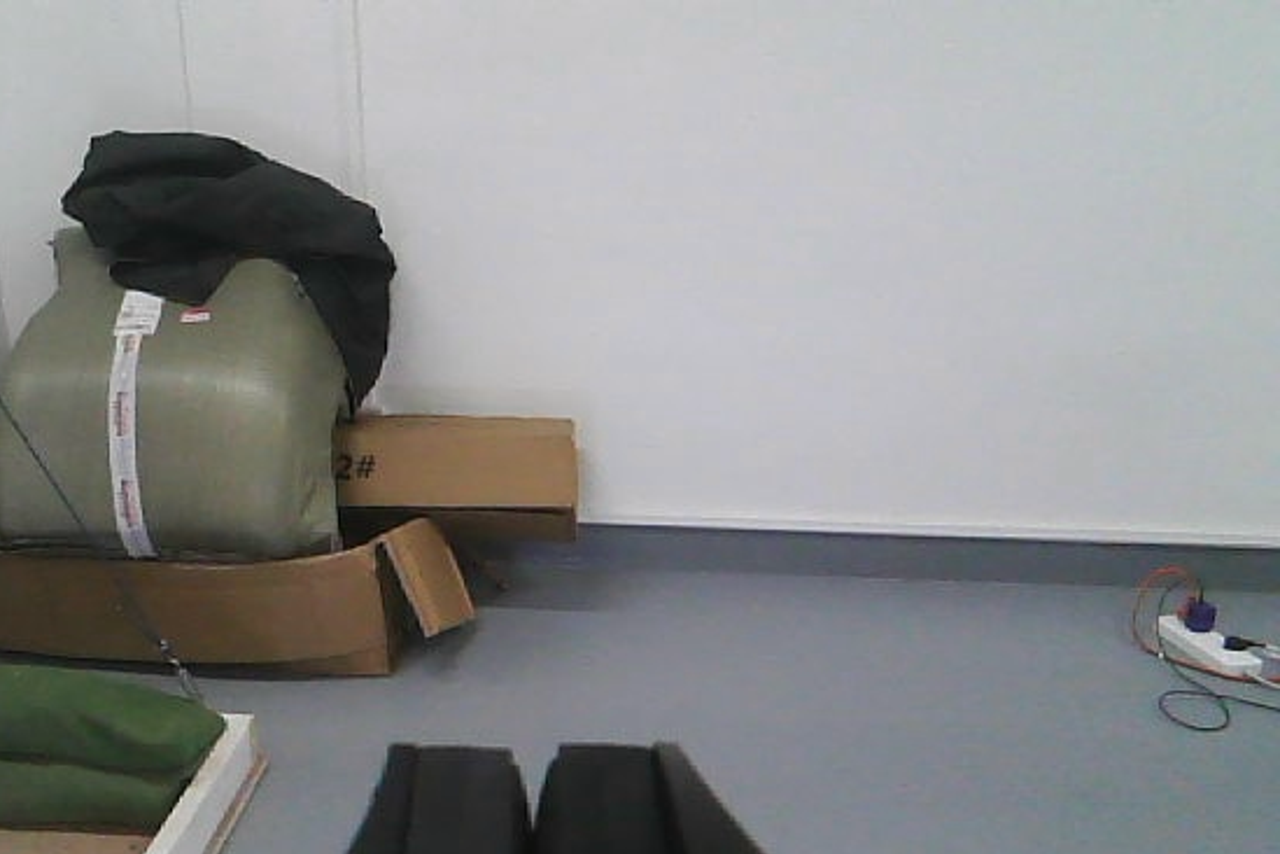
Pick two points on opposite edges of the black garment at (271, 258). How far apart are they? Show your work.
Actual size ≈ 59.9 cm
Edges: (84, 163), (388, 317)
Size in pixels = √((388 − 84)² + (317 − 163)²) = 341 px
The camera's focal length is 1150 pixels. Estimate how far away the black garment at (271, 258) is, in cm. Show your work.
Distance from the camera = focal length × actual size ÷ size in pixels = 1150 × 59.9 ÷ 341 = 202.0 cm
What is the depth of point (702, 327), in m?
2.334
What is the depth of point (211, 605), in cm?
197.3
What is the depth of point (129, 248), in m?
2.080
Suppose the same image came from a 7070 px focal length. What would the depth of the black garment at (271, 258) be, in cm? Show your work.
Distance from the camera = focal length × actual size ÷ size in pixels = 7070 × 59.9 ÷ 341 = 1241.9 cm
